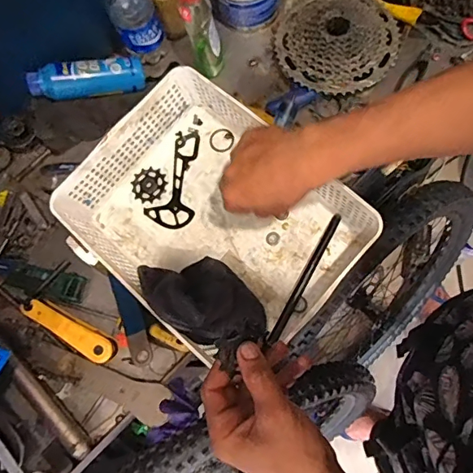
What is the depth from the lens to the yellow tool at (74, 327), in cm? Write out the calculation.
Edges: (24, 303), (114, 357)
Real size across the view ≈ 13.2 cm
Apparent size = √((114 - 24)² + (357 - 303)²) = 105 px
Focal length ≈ 460 px
Depth = focal length × real size / apparent size = 460 × 13.2 / 105 = 57.8 cm
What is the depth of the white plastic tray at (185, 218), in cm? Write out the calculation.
Edges: (104, 134), (320, 309)
Real size across the view ≈ 34.8 cm
Apparent size = √((320 - 104)² + (309 - 134)²) = 278 px
Depth = focal length × real size / apparent size = 460 × 34.8 / 278 = 57.6 cm
